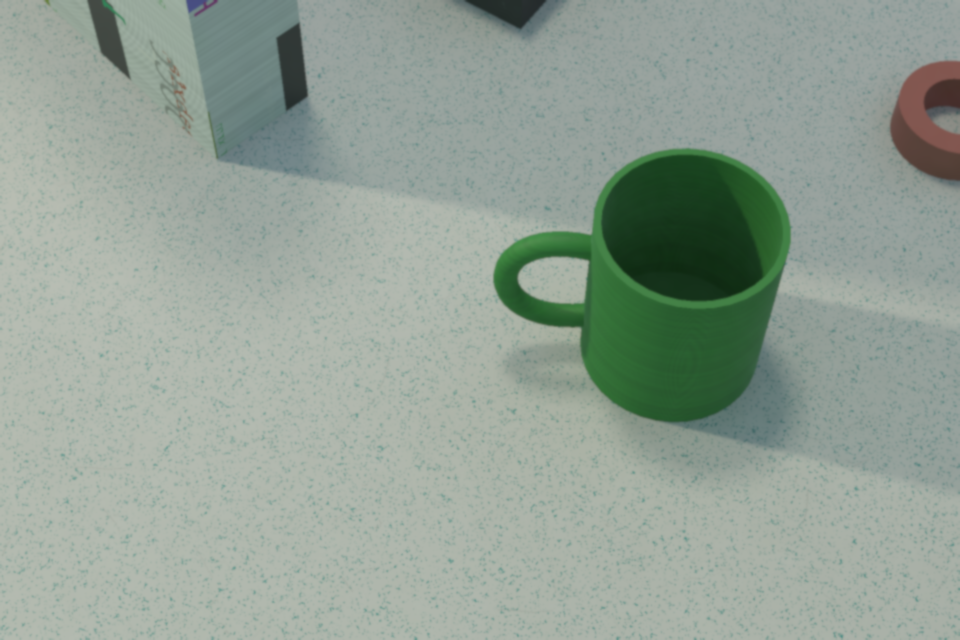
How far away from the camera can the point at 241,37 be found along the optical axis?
0.706m

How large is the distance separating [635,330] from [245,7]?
0.697 feet

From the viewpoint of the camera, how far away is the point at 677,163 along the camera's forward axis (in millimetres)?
653

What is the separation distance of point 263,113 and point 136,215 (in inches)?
2.87

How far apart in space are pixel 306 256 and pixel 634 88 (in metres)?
0.173

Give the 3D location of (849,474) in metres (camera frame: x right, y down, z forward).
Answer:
(0.146, 0.061, 0.668)

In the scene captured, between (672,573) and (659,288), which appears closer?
(672,573)

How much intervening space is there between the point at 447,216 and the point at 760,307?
16.4cm

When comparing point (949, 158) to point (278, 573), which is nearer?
point (278, 573)

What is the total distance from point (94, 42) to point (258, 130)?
3.63 inches

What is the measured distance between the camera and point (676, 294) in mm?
709

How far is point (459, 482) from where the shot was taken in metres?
0.665

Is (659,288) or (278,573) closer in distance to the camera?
(278,573)

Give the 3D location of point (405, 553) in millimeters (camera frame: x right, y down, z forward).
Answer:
(-29, 89, 648)

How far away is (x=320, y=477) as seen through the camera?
0.665m

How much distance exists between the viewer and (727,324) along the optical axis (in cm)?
62.3

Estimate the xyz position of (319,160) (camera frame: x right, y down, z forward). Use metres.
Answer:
(-0.071, -0.071, 0.751)

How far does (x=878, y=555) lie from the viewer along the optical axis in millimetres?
649

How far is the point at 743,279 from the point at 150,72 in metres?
0.275

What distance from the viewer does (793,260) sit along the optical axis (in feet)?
2.376

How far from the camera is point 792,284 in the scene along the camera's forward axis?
2.353 ft
